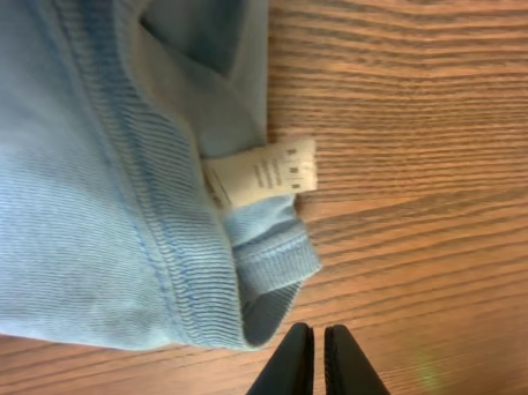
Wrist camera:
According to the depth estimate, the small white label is thirteen centimetres from the camera.
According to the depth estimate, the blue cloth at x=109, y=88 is ten centimetres from the camera.
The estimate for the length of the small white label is four centimetres.
